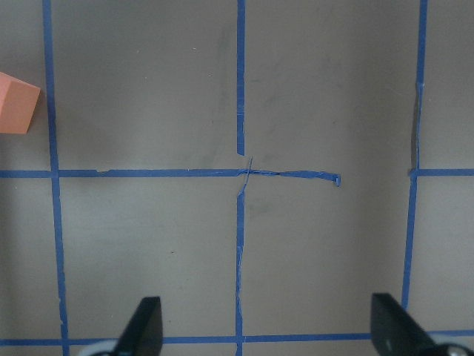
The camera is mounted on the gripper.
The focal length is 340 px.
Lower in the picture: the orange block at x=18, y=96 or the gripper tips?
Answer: the gripper tips
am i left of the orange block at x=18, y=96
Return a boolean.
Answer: false
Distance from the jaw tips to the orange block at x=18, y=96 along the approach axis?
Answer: around 0.246 meters
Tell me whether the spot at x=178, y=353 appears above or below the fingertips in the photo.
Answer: below
